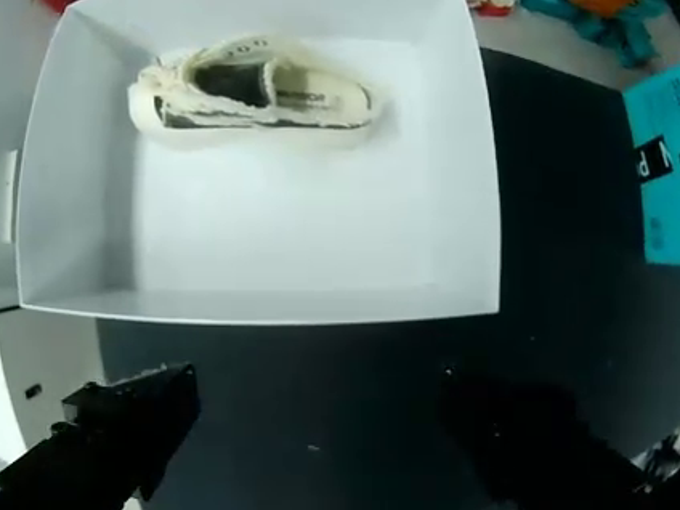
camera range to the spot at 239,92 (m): 0.272
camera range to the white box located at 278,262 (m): 0.338
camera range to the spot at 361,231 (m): 0.342
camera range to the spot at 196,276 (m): 0.332
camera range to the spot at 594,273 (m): 0.371
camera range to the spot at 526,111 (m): 0.363
